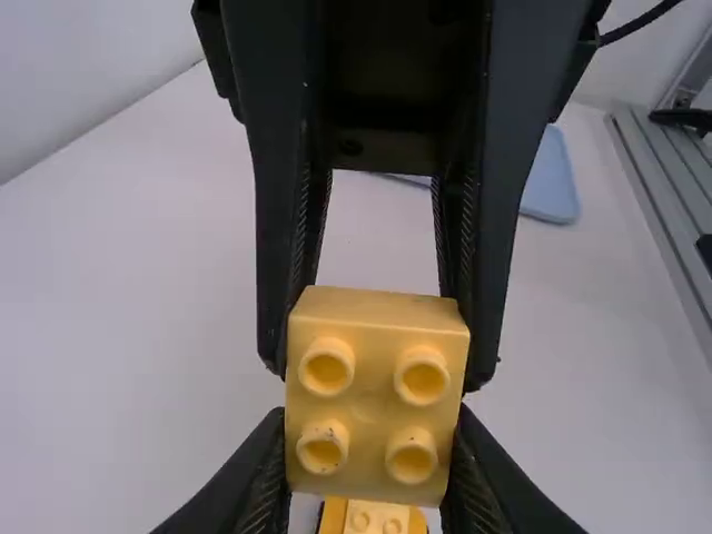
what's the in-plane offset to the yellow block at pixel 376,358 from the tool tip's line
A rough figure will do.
The lateral and vertical move bringing the gripper in line with the yellow block at pixel 376,358 is 0 inches right and 1 inch up.

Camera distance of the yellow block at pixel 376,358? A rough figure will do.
The estimated depth of the yellow block at pixel 376,358 from the camera is 3 inches.

